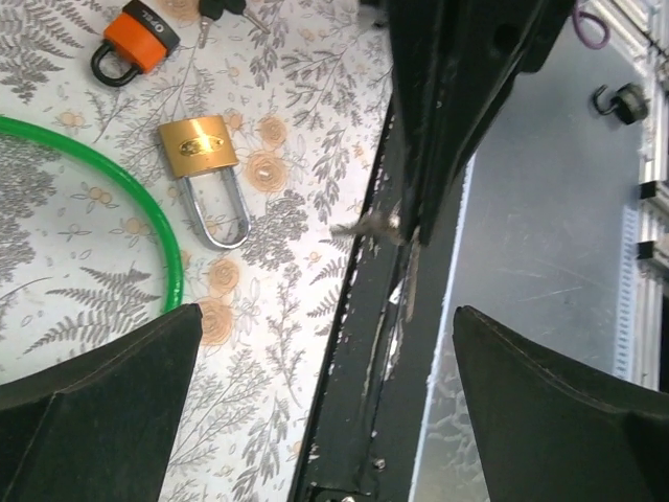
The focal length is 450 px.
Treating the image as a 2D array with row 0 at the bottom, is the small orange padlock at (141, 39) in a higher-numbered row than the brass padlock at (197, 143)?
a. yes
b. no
a. yes

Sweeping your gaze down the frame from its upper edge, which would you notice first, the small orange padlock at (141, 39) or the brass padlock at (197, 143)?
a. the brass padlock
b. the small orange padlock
b. the small orange padlock

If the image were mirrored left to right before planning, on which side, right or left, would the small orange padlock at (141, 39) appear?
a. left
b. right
b. right

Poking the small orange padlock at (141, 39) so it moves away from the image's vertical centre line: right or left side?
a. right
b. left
a. right

